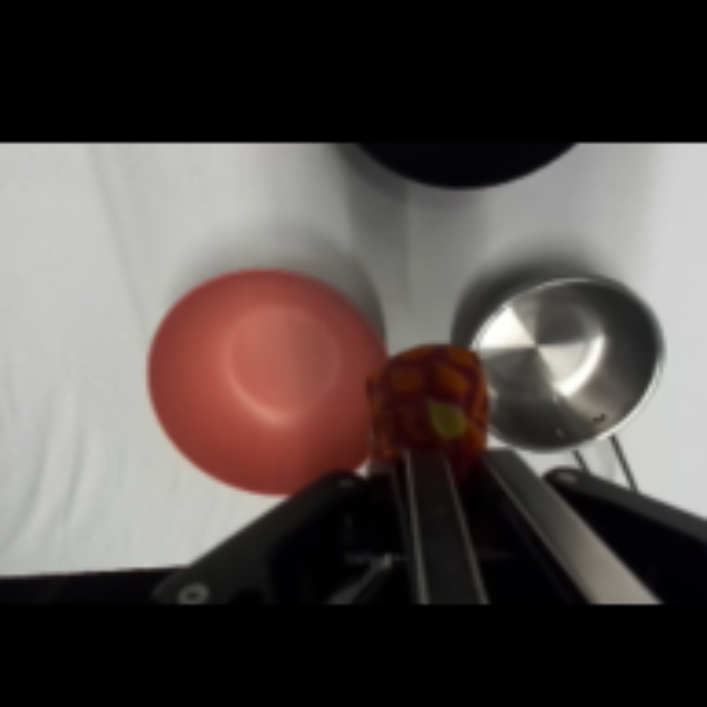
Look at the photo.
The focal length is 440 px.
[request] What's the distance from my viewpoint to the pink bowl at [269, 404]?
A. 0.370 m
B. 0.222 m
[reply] A
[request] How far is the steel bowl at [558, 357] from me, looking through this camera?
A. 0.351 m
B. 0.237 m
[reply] A
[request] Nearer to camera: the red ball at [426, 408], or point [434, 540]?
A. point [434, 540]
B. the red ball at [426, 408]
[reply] A
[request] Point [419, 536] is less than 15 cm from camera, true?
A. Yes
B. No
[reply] A
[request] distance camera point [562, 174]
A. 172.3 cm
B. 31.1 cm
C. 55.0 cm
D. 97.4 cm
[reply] B
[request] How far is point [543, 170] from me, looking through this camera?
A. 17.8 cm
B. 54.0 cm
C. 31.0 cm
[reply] C
